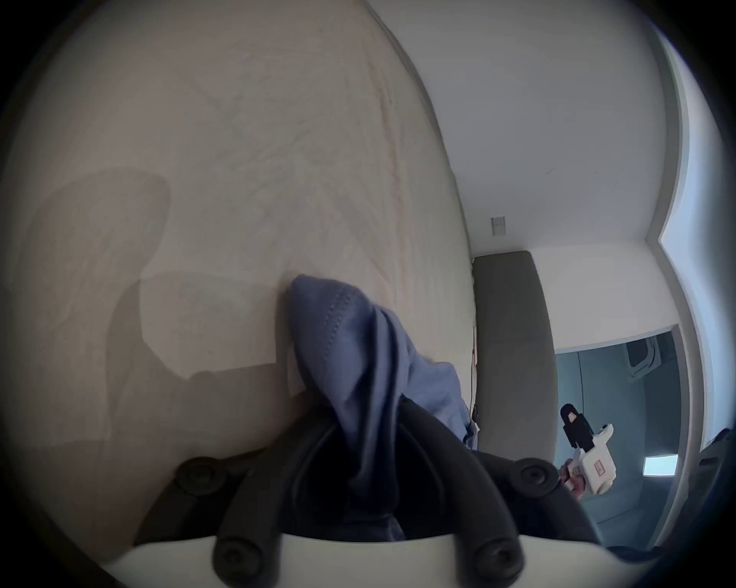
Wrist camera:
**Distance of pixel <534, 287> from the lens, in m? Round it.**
1.21 m

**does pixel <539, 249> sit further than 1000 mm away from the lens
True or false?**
true

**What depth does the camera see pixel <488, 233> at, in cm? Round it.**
142 cm

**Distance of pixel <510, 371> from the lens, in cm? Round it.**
102 cm

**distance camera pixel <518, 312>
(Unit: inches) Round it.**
47 in

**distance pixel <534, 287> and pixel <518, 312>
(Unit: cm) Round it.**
24 cm

